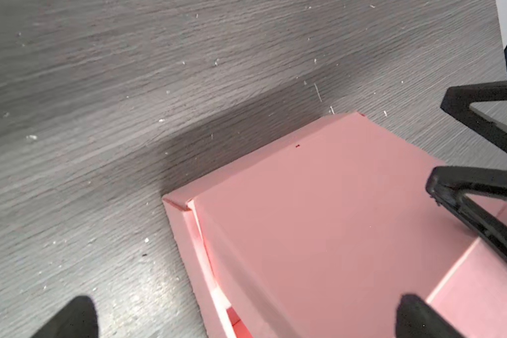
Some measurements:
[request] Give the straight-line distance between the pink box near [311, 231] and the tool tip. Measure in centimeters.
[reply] around 7.4 cm
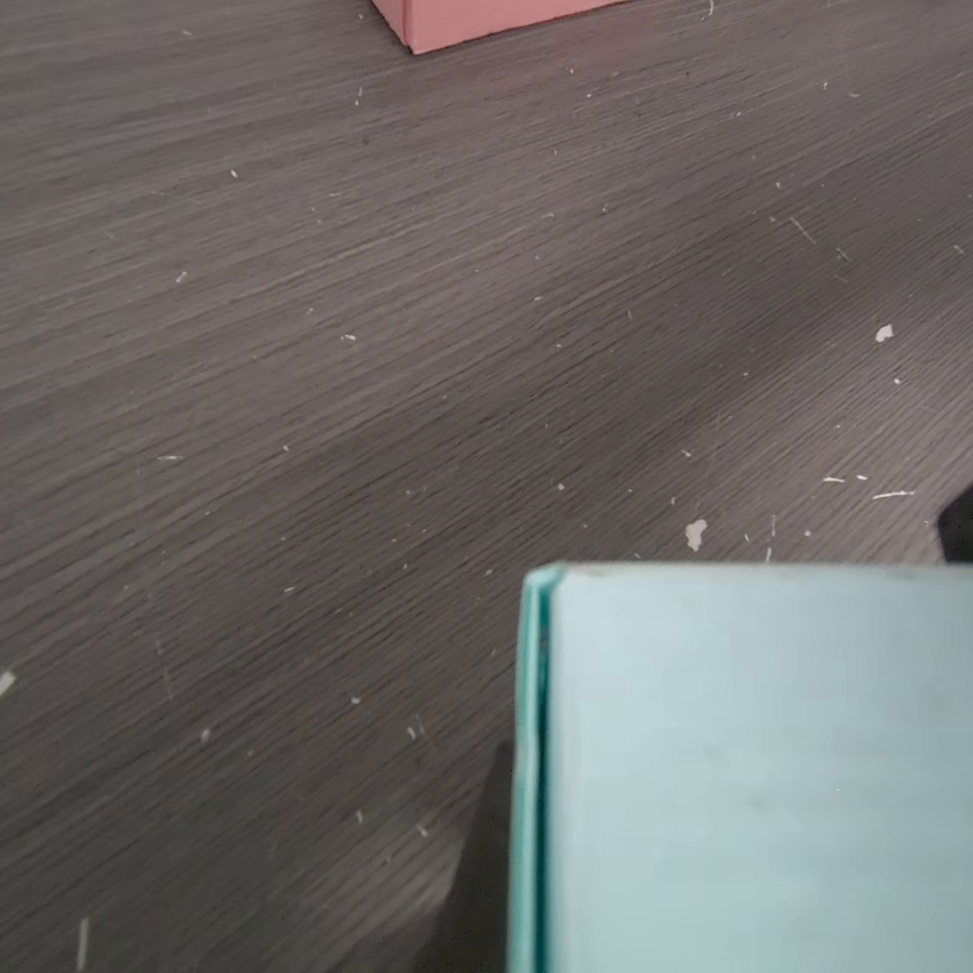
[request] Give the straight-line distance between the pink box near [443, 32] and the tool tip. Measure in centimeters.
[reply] around 25.8 cm
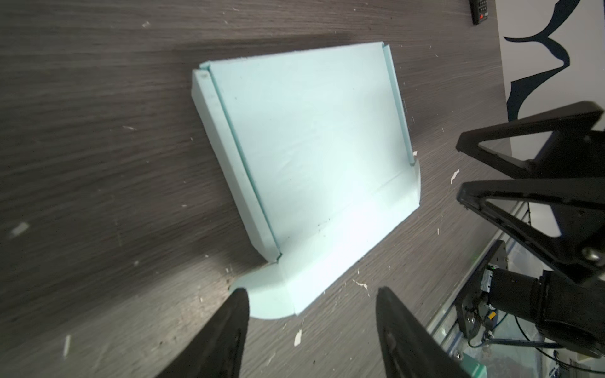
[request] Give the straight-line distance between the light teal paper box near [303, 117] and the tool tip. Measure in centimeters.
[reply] around 9.1 cm
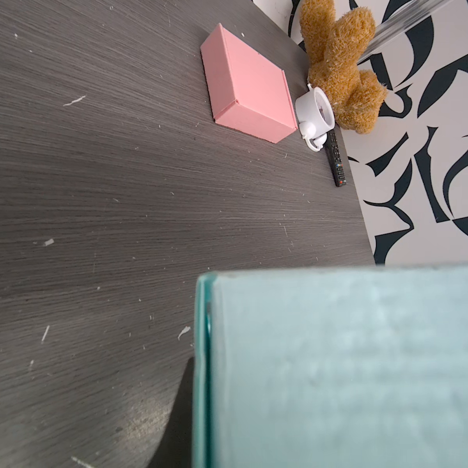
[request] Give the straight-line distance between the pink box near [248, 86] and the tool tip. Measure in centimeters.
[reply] around 33.6 cm
